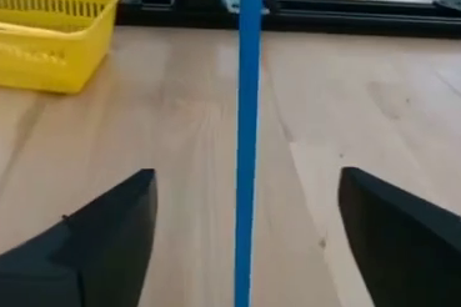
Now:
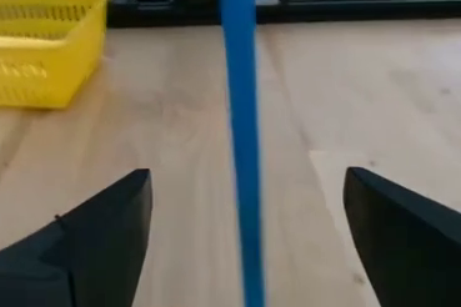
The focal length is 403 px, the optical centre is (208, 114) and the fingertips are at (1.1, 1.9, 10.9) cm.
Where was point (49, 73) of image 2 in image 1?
[67, 62]
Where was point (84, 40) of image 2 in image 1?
[98, 35]
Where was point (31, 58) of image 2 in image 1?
[52, 47]
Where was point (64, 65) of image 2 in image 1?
[80, 56]
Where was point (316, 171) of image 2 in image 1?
[295, 160]
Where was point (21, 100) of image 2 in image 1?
[39, 84]
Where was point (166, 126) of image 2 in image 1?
[167, 115]
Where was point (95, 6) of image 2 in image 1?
[108, 5]
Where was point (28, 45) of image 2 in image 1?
[49, 36]
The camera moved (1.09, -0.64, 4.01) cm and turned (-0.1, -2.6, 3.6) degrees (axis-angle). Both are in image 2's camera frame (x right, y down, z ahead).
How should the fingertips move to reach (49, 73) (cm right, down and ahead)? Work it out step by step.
Match in image 1: (67, 62)
Lens distortion: small
Corrected for the turn = (67, 62) rotated by (0.1, 2.6, -3.6) degrees = (84, 70)
Disparity in x = 84 - 49 = 35 px
Pixels from centre = 84 - 208 = -124 px
Depth = (focal length * move right - pixels from centre * move ahead) / disparity = (403 * 1.09 - (-124) * 4.01) / 35 = (439.27 - (-497.24)) / 35 = 936.51 / 35 = 26.8 cm
Right of the camera = (x - centre x) * depth / focal length = (49 - 208) * 26.8 / 403 = -10.6 cm
Down from the camera = (y - centre y) * depth / focal length = (73 - 114) * 26.8 / 403 = -2.7 cm
Offset = (right, down, depth) - fingertips = (-10.6, -2.7, 26.8) - (1.1, 1.9, 10.9) = (-11.7, -4.6, 15.9) cm
Is that point where the fingertips would close? no
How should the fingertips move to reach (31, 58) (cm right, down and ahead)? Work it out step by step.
Match in image 1: (52, 47)
Lens distortion: small
Corrected for the turn = (52, 47) rotated by (0.1, 2.6, -3.6) degrees = (69, 57)
Disparity in x = 69 - 31 = 38 px
Pixels from centre = 69 - 208 = -139 px
Depth = (focal length * move right - pixels from centre * move ahead) / disparity = (403 * 1.09 - (-139) * 4.01) / 38 = (439.27 - (-557.39)) / 38 = 996.66 / 38 = 26.2 cm
Right of the camera = (x - centre x) * depth / focal length = (31 - 208) * 26.2 / 403 = -11.5 cm
Down from the camera = (y - centre y) * depth / focal length = (58 - 114) * 26.2 / 403 = -3.6 cm
Offset = (right, down, depth) - fingertips = (-11.5, -3.6, 26.2) - (1.1, 1.9, 10.9) = (-12.6, -5.5, 15.3) cm
Is that point where the fingertips would close? no
